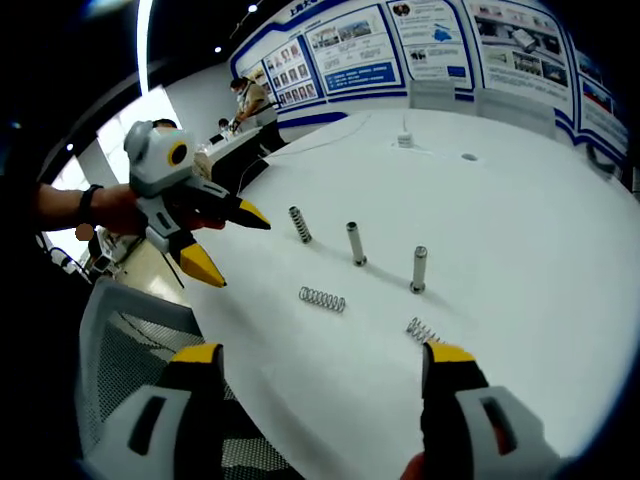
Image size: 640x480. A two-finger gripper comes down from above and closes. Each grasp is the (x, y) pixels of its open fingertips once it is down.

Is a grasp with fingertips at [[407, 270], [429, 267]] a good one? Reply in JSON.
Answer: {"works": true}

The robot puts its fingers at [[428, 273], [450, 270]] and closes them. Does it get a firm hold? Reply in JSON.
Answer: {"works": false, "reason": "finger_hits_object"}

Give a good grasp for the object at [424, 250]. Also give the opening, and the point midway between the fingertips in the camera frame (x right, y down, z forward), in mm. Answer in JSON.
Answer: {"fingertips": [[403, 270], [435, 273]], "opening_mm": 33, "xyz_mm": [92, 23, 188]}

